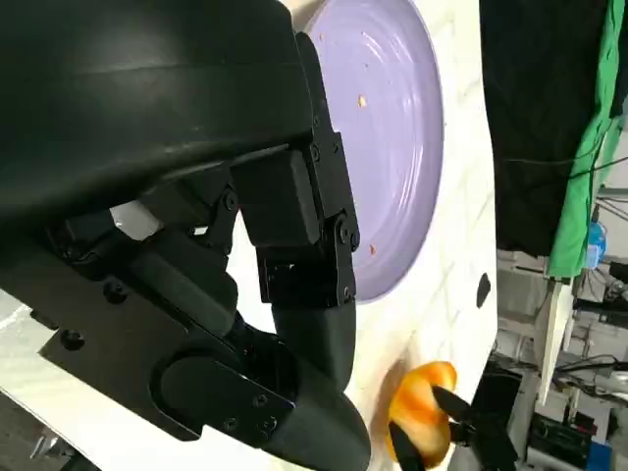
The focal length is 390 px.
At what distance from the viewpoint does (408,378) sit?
399 mm

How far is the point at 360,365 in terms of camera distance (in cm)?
34.6

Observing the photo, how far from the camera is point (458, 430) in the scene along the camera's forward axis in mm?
389

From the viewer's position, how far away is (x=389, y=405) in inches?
16.29

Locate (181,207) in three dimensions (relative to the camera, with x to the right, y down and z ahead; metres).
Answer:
(-0.053, -0.011, 0.149)

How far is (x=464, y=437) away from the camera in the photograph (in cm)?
38.5

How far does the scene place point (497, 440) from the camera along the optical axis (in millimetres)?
371

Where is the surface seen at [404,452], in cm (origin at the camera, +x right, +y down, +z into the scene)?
(8.4, 21.4, 37.8)

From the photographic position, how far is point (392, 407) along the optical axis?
15.31 inches

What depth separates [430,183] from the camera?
1.140ft

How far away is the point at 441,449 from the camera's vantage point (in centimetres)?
38.7
